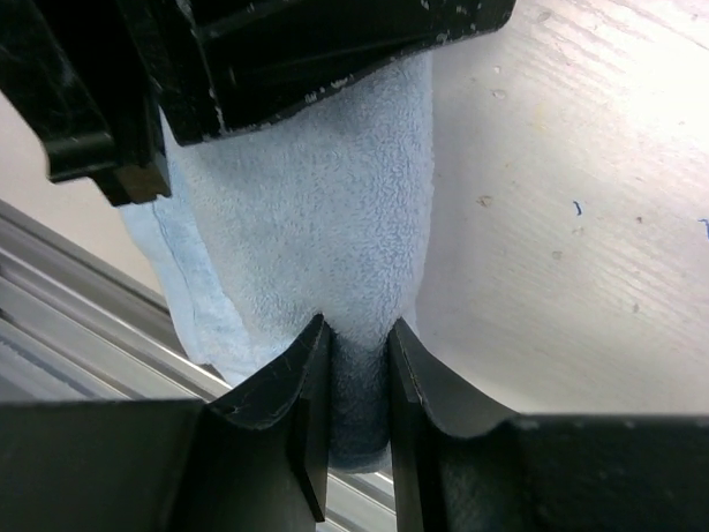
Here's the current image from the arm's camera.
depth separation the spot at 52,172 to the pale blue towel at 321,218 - 0.054 metres
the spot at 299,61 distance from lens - 0.098 metres
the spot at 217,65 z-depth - 0.084 metres
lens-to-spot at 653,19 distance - 0.128 metres
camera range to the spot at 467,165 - 0.158 metres
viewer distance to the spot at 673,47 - 0.128 metres
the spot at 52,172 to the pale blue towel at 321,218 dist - 0.066 metres
